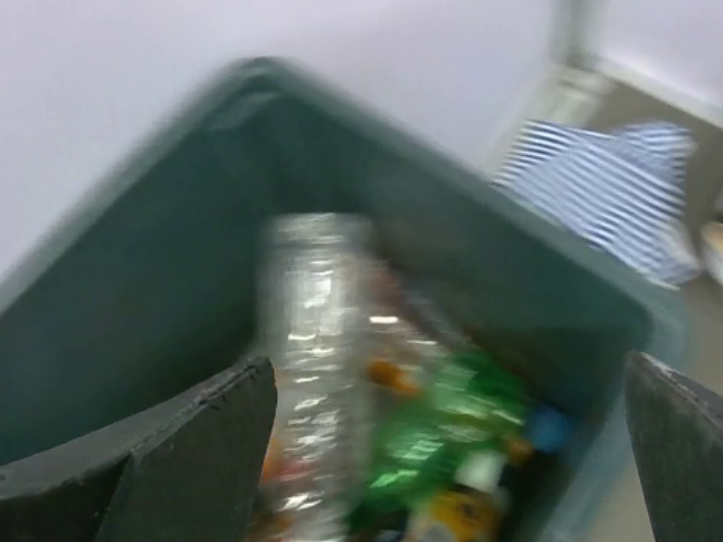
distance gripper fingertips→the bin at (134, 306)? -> 10.6 inches
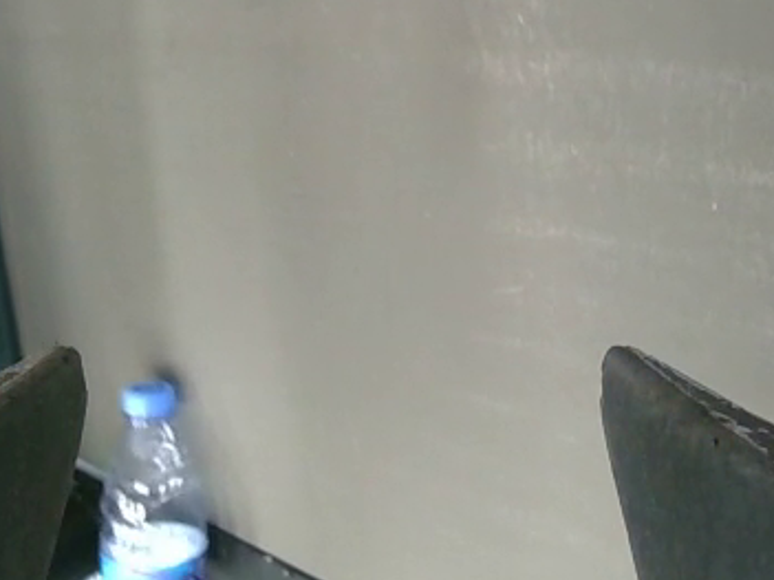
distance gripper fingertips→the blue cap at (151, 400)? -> 15.9 inches
